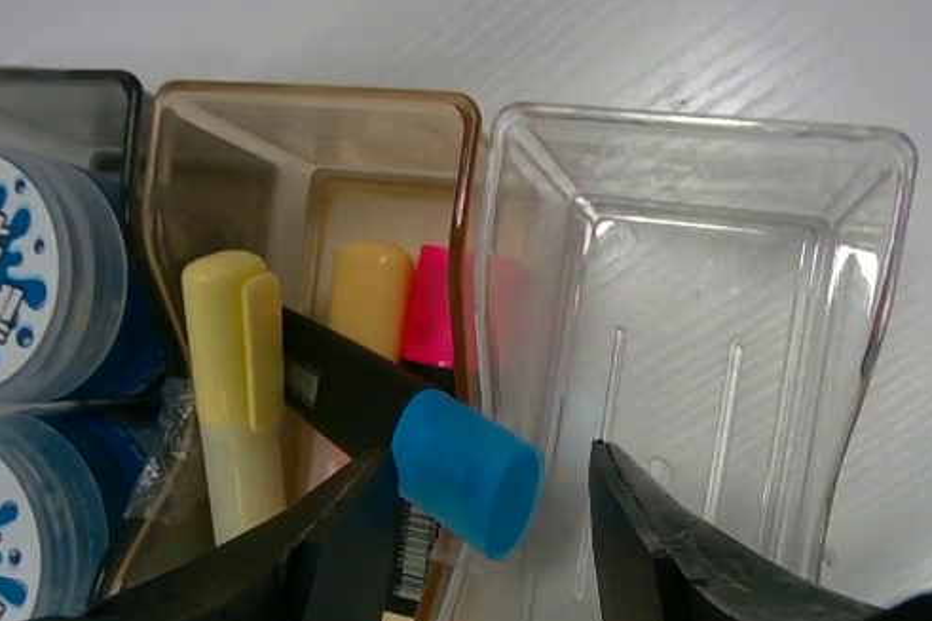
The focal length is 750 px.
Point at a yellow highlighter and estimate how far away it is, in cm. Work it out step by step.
Position in the image: (234, 295)
Endpoints: (196, 399), (281, 391)
Size in the image = sqrt((281 - 196)^2 + (399 - 391)^2) = 85 px
Actual size: about 2.0 cm
Depth = focal length * actual size / size in the image = 750 * 2.0 / 85 = 17.6 cm
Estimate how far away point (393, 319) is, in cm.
20.5
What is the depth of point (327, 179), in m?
0.229
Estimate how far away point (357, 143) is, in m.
0.193
